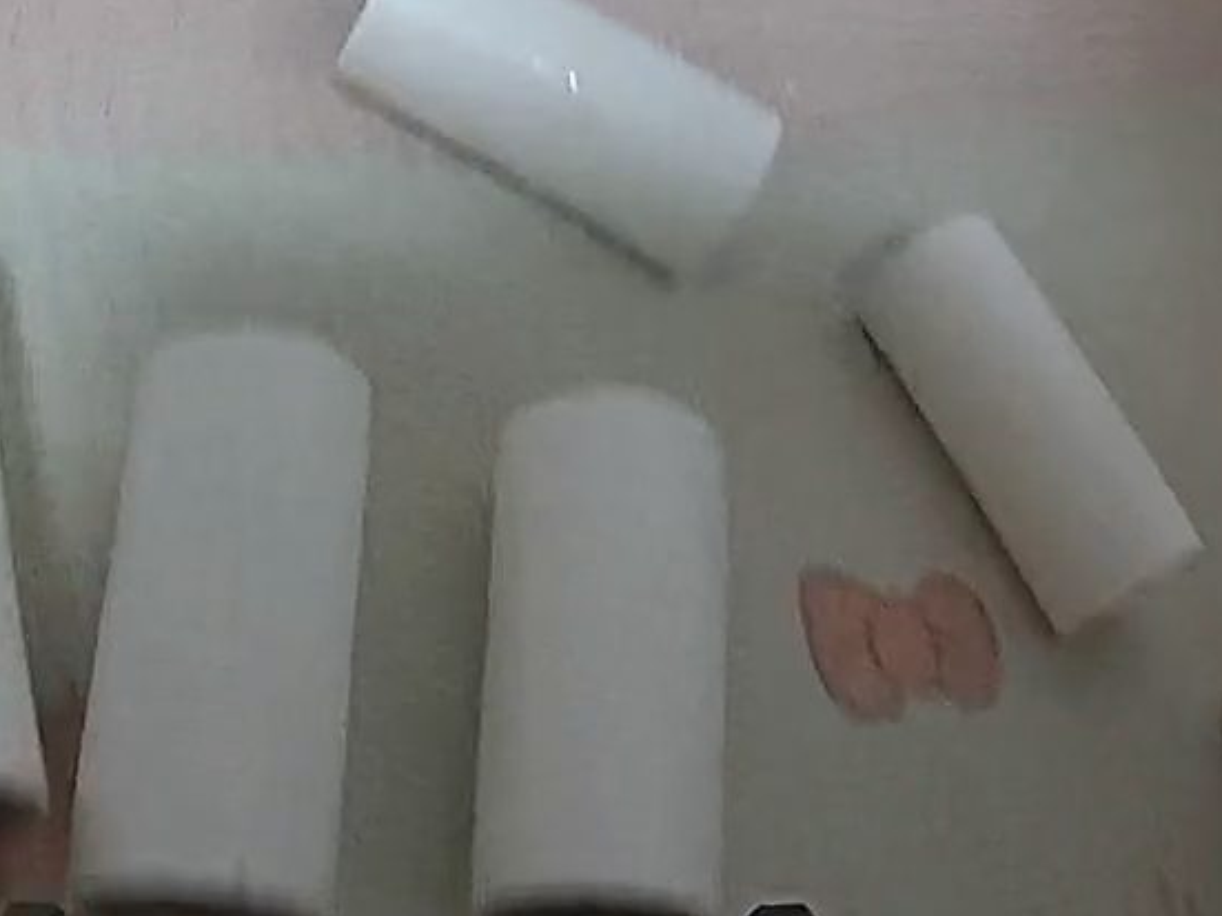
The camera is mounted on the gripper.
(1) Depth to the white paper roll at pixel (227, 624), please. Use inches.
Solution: around 8.3 inches
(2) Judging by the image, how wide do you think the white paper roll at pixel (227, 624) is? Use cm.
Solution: around 4.0 centimeters
